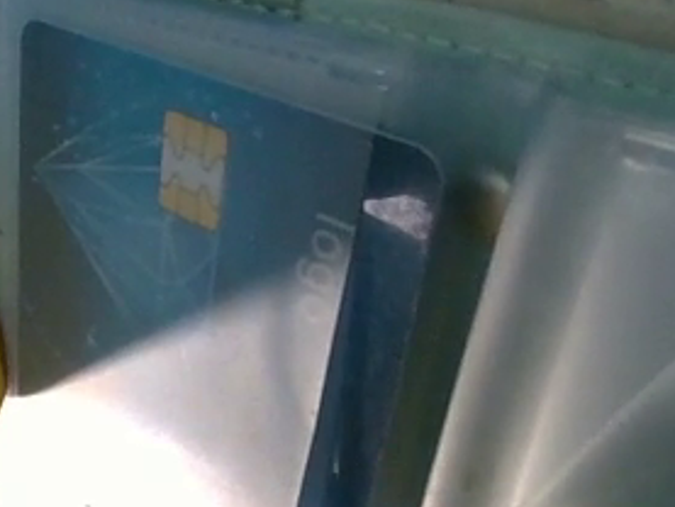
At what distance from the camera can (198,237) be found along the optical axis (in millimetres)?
99

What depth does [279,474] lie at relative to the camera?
103 mm

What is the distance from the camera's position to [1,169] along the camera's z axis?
11.5cm

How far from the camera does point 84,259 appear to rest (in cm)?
11.0

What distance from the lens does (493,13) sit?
86 mm

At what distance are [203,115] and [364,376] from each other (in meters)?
0.030

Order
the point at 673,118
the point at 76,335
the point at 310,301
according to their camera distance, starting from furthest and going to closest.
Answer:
the point at 76,335 > the point at 310,301 > the point at 673,118

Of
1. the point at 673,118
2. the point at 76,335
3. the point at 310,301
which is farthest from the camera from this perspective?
the point at 76,335

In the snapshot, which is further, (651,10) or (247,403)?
(247,403)

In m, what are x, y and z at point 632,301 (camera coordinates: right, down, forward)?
(0.022, 0.004, 0.078)

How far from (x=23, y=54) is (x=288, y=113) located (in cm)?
3.7

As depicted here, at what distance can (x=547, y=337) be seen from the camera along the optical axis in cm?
8.2

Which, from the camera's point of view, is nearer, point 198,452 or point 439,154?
point 439,154

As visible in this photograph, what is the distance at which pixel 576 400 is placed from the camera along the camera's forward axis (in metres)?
0.083

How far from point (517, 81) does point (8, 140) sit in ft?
0.209

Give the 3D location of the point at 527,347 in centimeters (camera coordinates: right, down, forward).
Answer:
(1.6, 0.8, 8.4)

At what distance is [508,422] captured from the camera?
0.284 feet

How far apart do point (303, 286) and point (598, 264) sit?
0.028m

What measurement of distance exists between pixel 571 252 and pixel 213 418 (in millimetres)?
46

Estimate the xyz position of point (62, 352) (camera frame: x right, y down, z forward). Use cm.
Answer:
(-3.5, 1.3, 11.8)

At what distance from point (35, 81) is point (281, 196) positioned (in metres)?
0.035

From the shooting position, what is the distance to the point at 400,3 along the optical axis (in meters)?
0.087
